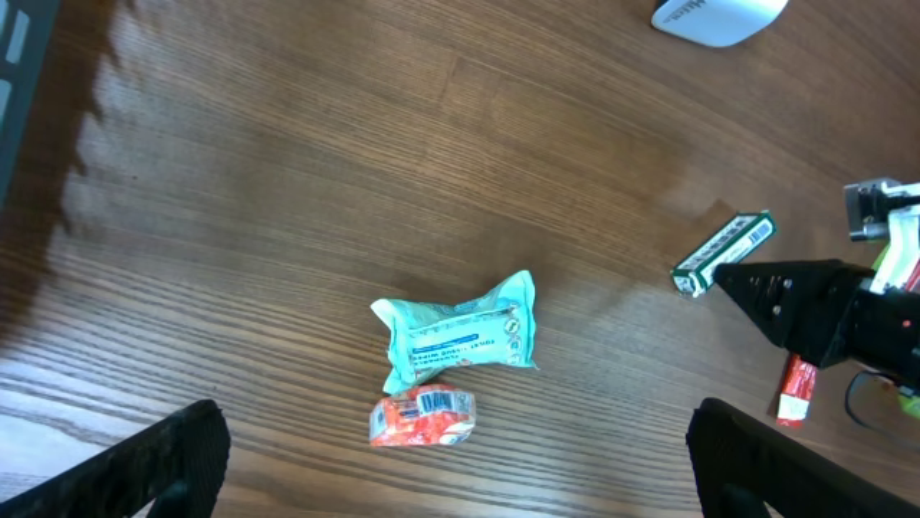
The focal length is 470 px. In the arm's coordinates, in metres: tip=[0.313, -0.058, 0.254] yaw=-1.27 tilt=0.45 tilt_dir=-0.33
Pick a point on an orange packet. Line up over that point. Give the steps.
Orange packet: at (426, 416)
Going straight down, the gripper lands at: (363, 271)
Offset right in the image ≈ 0.038 m
Offset up in the image ≈ -0.100 m
Image right, in the arm's axes = (cos(yaw), sin(yaw)) = (cos(-1.27), sin(-1.27)) = (0.296, -0.955)
Image up, in the arm's axes = (-sin(yaw), cos(yaw)) = (0.955, 0.296)
Move = offset right * image right + offset up * image up = 0.038 * (0.296, -0.955) + (-0.100) * (0.955, 0.296) = (-0.084, -0.066) m
Target = tip + move = (0.313, -0.058) + (-0.084, -0.066) = (0.229, -0.124) m
Distance to move = sqrt((-0.084)^2 + (-0.066)^2) = 0.107 m
Lined up before moving (within 0.02 m)? 0.107 >= 0.02, so no
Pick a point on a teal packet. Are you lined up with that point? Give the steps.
Teal packet: at (477, 331)
Going straight down, the gripper lands at: (363, 271)
Offset right in the image ≈ 0.076 m
Offset up in the image ≈ -0.040 m
Image right, in the arm's axes = (cos(yaw), sin(yaw)) = (cos(-1.27), sin(-1.27)) = (0.296, -0.955)
Image up, in the arm's axes = (-sin(yaw), cos(yaw)) = (0.955, 0.296)
Move = offset right * image right + offset up * image up = 0.076 * (0.296, -0.955) + (-0.040) * (0.955, 0.296) = (-0.016, -0.084) m
Target = tip + move = (0.313, -0.058) + (-0.016, -0.084) = (0.297, -0.142) m
Distance to move = sqrt((-0.016)^2 + (-0.084)^2) = 0.086 m
Lined up (within 0.02 m)? 0.086 >= 0.02, so no
